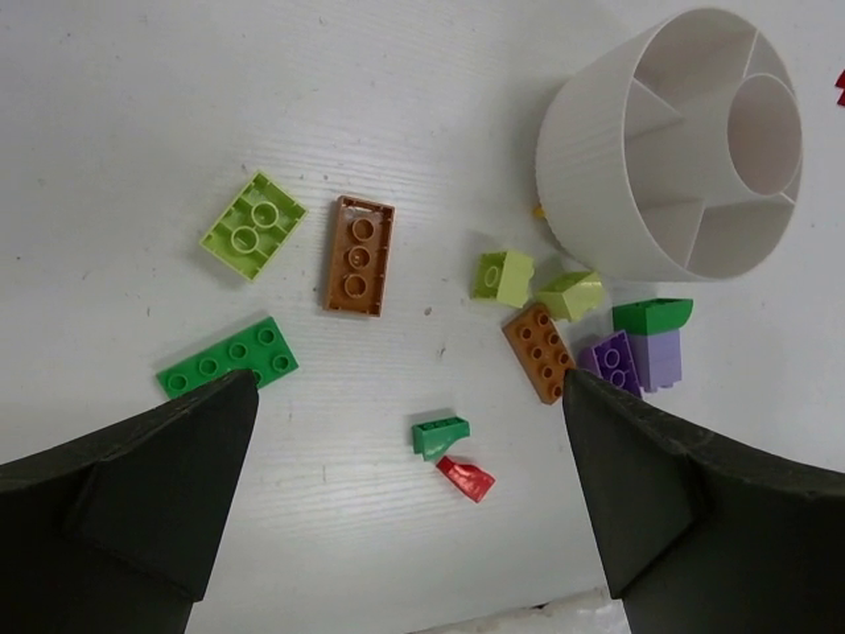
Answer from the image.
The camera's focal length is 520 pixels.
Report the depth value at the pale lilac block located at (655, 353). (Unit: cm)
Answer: Approx. 35.9cm.
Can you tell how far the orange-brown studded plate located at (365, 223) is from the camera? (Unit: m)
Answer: Approx. 0.293m.
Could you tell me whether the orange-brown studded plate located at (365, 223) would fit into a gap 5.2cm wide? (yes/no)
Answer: Yes.
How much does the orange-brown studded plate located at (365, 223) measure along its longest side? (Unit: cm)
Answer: Approx. 6.1cm.
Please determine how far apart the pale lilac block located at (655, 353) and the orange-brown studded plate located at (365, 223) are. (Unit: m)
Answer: Approx. 0.220m.
